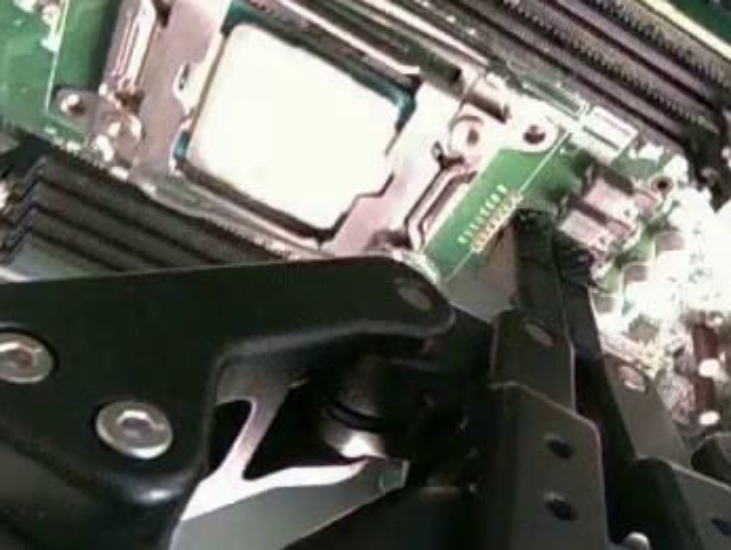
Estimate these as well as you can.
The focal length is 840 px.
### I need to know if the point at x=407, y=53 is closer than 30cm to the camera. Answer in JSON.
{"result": true}

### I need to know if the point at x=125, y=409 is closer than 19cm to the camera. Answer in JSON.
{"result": true}

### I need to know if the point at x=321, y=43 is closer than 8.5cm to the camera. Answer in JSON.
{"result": false}

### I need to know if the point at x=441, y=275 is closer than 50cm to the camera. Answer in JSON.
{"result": true}

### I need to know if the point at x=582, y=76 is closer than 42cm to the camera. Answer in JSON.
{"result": true}

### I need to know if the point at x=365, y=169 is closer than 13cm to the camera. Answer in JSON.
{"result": false}

